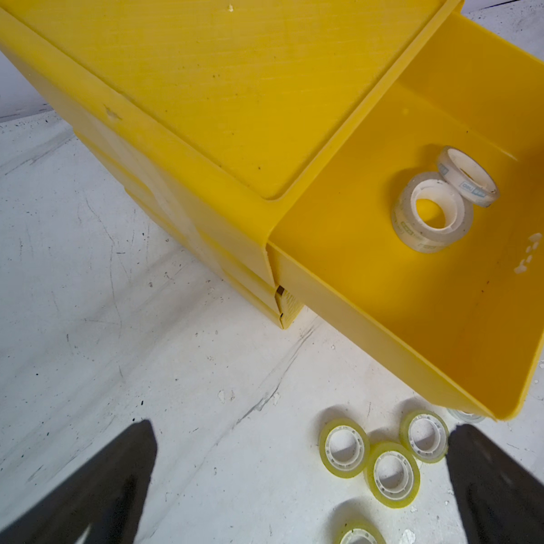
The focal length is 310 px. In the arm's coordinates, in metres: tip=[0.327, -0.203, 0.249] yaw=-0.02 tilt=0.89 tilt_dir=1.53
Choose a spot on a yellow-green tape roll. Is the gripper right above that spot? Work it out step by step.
Yellow-green tape roll: at (392, 467)
Where the gripper would land: (299, 421)
Gap right in the image ≈ 0.089 m
Gap up in the image ≈ -0.037 m
Image right, in the arm's axes = (cos(yaw), sin(yaw)) = (cos(-0.02), sin(-0.02)) = (1.000, -0.020)
Image up, in the arm's axes = (-sin(yaw), cos(yaw)) = (0.020, 1.000)
Move = gap right × image right + gap up × image up = 0.089 × (1.000, -0.020) + (-0.037) × (0.020, 1.000) = (0.088, -0.039) m
Target = tip + move = (0.327, -0.203) + (0.088, -0.039) = (0.415, -0.242) m
Length of the move = √(0.088² + (-0.039)²) = 0.096 m
Lined up (within 0.02 m)? 0.096 ≥ 0.02, so no
